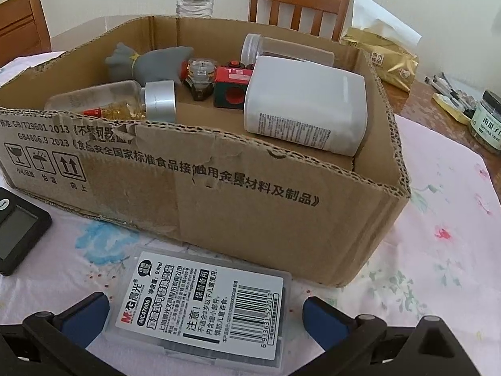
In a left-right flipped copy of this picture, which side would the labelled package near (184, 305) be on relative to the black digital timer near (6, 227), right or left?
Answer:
Left.
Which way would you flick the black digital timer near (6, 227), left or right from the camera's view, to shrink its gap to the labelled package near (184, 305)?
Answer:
Right.
